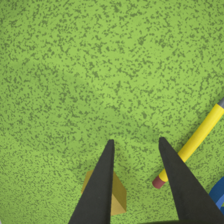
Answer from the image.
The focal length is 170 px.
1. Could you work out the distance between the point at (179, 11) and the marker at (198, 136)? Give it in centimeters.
Approx. 12.1 cm
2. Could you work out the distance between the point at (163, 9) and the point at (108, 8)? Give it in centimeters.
Approx. 4.9 cm
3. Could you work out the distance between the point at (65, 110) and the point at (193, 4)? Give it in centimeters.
Approx. 16.2 cm
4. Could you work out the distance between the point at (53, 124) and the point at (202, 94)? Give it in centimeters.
Approx. 15.5 cm
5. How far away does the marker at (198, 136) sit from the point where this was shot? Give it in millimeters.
Approx. 157 mm
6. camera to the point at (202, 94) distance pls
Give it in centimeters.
Approx. 15.3 cm
